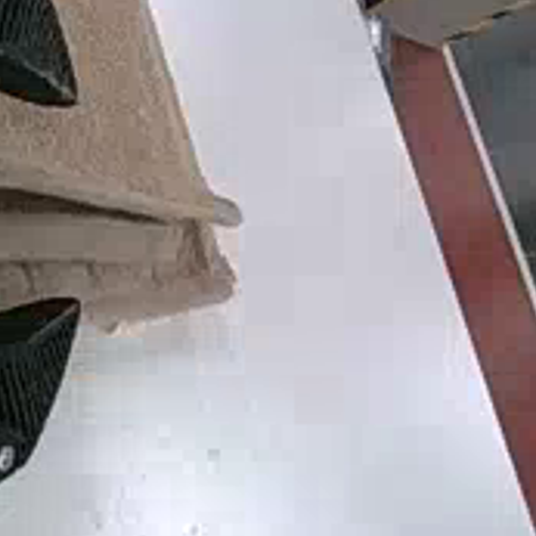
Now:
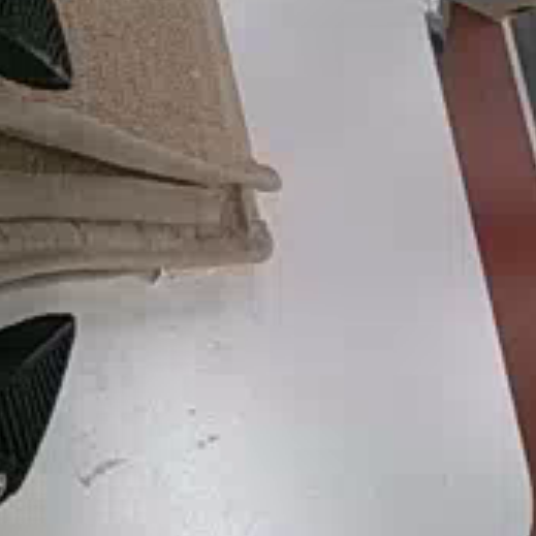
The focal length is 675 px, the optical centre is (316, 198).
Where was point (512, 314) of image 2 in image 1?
[483, 334]
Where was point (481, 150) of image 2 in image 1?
[436, 175]
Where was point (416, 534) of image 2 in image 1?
out of view
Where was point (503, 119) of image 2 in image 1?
[454, 142]
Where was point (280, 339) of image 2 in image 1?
[278, 418]
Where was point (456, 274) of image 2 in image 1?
[440, 321]
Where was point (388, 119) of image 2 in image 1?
[358, 174]
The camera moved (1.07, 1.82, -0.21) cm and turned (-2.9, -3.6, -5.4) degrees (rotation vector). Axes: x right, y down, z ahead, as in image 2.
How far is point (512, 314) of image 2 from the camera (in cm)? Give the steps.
In image 1: (483, 334)
Lens distortion: small
Without the rotation = (483, 334) rotated by (2.9, 3.6, 5.4) degrees = (515, 318)
Parallax in y = 318 − 314 = 4 px, too small to triangulate
Depth by eye ≈ 259.5 cm
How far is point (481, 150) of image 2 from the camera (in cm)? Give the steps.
In image 1: (436, 175)
Lens distortion: small
Without the rotation = (436, 175) rotated by (2.9, 3.6, 5.4) degrees = (484, 154)
Parallax in y = 154 − 150 = 4 px, too small to triangulate
Depth by eye ≈ 271.1 cm
